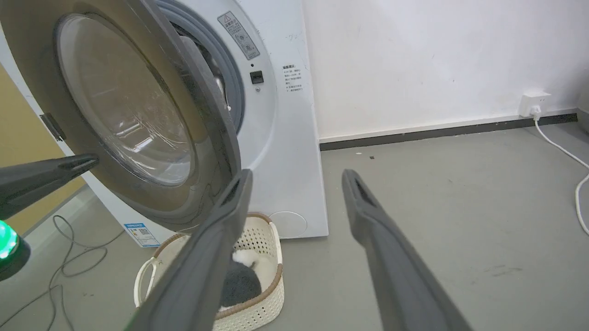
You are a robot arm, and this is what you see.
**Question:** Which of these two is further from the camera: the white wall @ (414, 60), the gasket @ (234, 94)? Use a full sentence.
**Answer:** Comparing how far the white wall @ (414, 60) and the gasket @ (234, 94) are from the camera, the farther is the white wall.

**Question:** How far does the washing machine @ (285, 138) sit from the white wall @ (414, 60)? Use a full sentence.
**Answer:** The actual distance between the white wall @ (414, 60) and the washing machine @ (285, 138) is close to 679 mm.

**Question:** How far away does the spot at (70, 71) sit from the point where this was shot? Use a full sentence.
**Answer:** Measured from the camera, the spot at (70, 71) is 389 mm away.

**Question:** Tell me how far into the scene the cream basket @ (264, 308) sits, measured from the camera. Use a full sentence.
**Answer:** From the viewpoint of this photo, the cream basket @ (264, 308) is 435 mm away.

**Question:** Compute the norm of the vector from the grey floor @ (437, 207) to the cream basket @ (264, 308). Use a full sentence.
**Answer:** From the grey floor @ (437, 207) to the cream basket @ (264, 308) it is 588 mm.

